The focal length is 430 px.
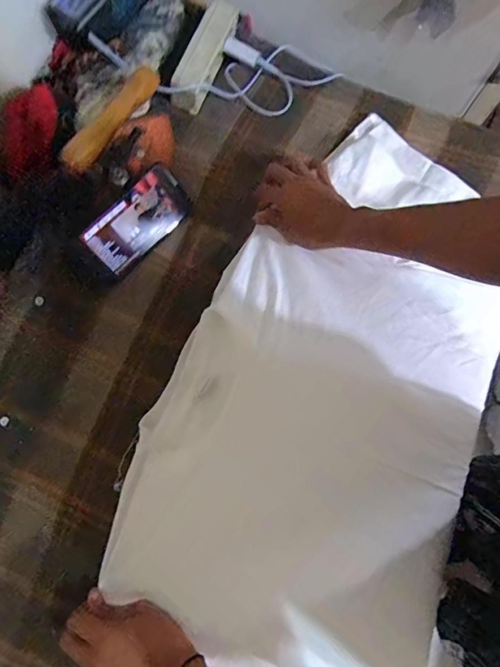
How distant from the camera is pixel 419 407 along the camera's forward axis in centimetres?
54.9

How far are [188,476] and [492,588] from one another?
0.409m

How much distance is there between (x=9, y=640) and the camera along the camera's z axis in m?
0.479

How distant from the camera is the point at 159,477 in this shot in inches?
20.03

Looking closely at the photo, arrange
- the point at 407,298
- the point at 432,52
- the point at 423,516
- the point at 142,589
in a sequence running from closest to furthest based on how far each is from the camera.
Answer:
the point at 142,589
the point at 423,516
the point at 407,298
the point at 432,52

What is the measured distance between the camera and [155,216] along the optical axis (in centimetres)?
58.9

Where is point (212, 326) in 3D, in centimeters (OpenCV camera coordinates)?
(-4.7, -0.8, 53.9)

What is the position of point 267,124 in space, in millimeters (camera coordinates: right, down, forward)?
(28, -323, 671)

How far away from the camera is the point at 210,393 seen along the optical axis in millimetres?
538

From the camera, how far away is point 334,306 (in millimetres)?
572

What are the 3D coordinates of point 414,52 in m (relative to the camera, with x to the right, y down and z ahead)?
(0.279, -0.475, 0.736)

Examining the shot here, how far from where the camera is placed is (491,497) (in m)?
0.582

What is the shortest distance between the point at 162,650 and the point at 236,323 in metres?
0.359

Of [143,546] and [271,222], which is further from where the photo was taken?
[271,222]

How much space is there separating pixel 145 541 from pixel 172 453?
9.8 centimetres

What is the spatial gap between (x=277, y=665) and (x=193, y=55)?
30.33 inches

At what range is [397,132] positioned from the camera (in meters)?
0.639

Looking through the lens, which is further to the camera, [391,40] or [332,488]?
[391,40]

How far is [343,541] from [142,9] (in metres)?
0.743

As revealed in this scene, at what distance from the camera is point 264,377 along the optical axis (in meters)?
0.550

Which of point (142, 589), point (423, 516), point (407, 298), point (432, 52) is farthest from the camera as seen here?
point (432, 52)

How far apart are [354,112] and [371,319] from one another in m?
0.333

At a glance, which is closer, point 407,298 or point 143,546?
point 143,546
